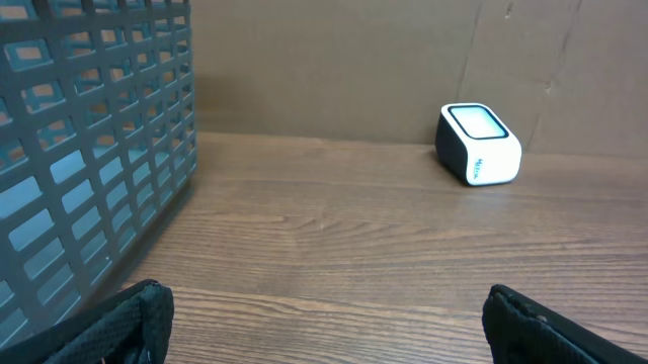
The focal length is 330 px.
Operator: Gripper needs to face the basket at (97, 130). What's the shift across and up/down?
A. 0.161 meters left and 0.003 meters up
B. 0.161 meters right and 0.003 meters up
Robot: A
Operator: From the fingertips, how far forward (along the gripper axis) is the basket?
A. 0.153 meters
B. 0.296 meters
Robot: A
